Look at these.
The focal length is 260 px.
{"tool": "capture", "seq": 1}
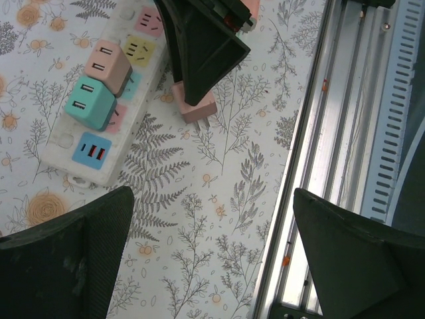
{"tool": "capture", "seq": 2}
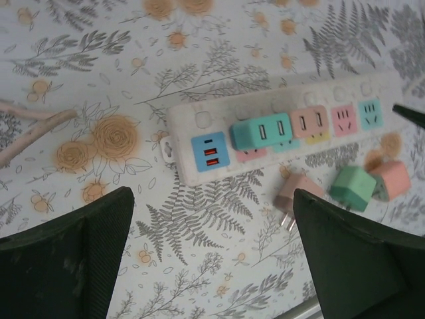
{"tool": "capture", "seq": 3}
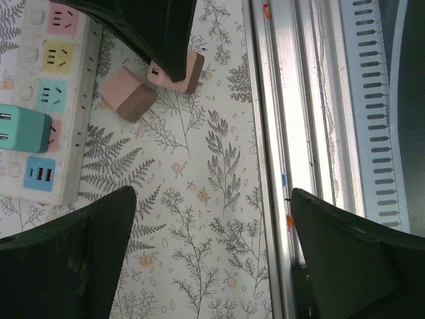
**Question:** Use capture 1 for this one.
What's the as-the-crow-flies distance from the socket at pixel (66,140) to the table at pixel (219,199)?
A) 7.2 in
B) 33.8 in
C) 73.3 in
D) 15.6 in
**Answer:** A

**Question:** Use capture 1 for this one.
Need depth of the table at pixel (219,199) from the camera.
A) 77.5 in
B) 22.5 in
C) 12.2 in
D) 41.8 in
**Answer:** C

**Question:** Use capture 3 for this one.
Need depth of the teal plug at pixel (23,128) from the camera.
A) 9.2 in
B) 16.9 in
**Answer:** A

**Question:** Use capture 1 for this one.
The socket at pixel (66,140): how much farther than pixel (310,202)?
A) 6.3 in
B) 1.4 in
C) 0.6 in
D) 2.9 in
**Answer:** A

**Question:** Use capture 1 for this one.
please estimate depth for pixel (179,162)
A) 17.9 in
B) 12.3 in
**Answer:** B

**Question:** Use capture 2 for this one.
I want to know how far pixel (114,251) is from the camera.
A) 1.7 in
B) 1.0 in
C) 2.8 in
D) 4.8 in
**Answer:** D

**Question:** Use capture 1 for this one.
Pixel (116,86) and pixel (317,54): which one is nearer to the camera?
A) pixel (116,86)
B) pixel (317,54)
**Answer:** A

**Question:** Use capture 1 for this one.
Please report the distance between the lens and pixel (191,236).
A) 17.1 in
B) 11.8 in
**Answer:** B

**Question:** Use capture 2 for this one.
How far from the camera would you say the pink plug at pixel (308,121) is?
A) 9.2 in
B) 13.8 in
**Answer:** A

